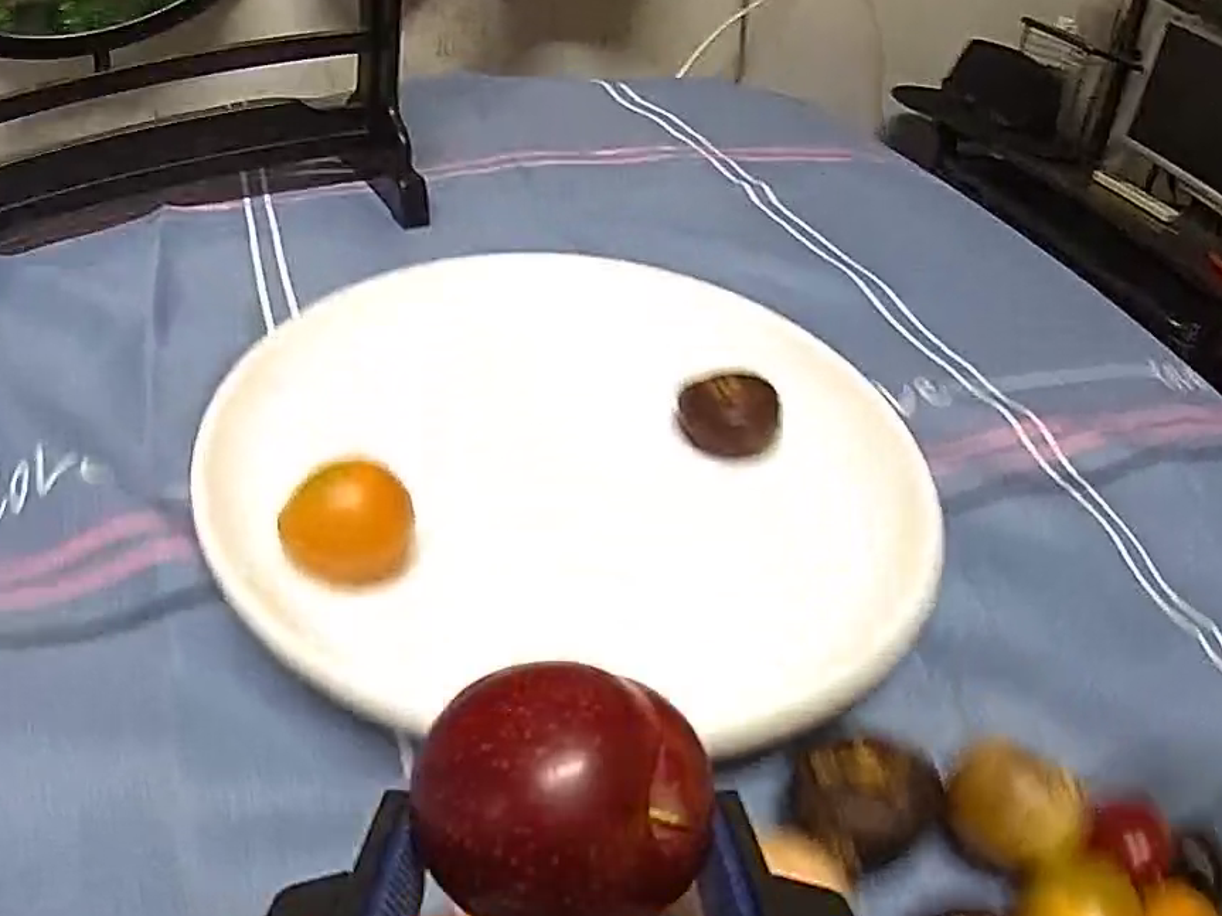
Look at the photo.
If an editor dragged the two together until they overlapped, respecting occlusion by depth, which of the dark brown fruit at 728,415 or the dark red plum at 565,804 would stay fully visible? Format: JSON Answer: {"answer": "the dark red plum"}
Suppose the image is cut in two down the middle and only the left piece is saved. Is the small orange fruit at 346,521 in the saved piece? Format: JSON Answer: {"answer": "yes"}
